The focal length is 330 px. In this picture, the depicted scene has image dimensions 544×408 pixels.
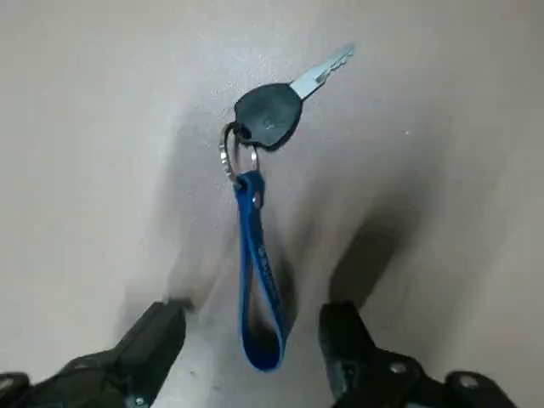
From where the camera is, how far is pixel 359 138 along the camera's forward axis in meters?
0.157

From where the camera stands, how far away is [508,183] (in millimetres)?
159

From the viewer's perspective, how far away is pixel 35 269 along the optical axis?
0.545 feet

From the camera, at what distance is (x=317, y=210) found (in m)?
0.161

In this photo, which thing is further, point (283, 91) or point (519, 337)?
point (519, 337)

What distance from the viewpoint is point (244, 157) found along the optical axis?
15.8 cm

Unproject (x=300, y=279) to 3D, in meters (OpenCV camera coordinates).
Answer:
(0.013, 0.036, 0.166)

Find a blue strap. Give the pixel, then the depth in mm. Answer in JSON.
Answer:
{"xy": [259, 272], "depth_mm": 149}

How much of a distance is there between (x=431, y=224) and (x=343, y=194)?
47 mm

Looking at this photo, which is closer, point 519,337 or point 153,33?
point 153,33

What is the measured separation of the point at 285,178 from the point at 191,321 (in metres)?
0.088

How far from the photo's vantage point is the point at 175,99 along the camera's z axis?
0.507ft

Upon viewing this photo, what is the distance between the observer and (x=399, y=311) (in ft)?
0.553

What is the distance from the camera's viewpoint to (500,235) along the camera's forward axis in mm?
163

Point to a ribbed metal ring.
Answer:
[227,155]

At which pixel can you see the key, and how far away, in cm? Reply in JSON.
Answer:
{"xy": [270, 115], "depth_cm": 14.8}

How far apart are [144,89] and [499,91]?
0.167 m

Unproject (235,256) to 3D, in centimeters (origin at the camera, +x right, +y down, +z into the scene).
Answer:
(-2.0, 2.4, 16.5)
